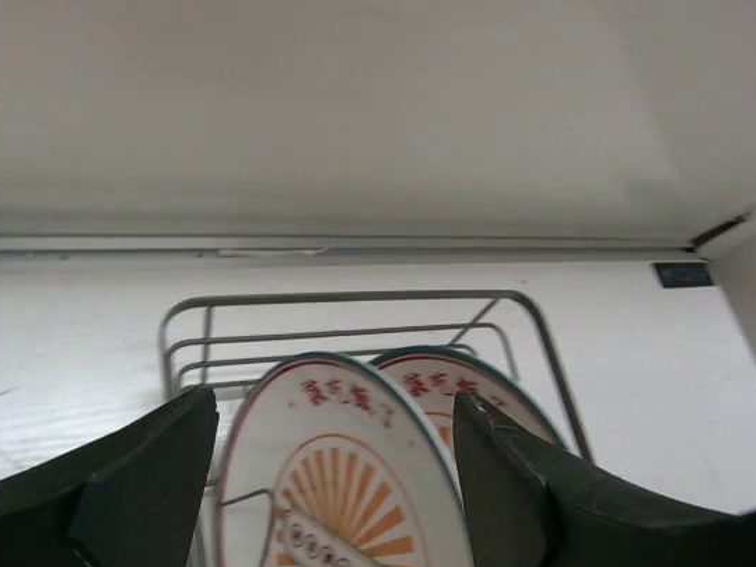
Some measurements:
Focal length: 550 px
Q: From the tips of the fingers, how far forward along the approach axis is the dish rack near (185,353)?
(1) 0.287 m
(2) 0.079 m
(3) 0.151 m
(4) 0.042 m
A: (3)
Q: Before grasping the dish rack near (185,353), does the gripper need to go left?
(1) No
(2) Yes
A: (2)
